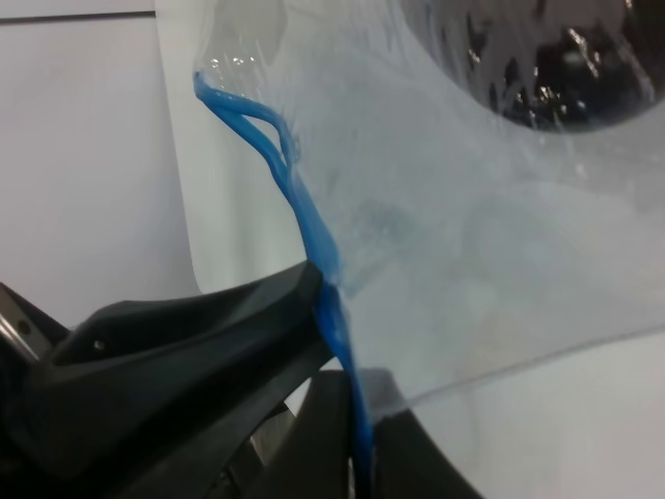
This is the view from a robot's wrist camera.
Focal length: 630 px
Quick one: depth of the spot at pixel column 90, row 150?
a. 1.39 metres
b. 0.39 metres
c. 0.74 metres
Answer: c
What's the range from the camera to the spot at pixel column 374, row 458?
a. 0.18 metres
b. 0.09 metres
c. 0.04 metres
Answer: b
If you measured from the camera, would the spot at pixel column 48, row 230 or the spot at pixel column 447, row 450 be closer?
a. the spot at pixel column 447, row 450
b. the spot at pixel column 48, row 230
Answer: a
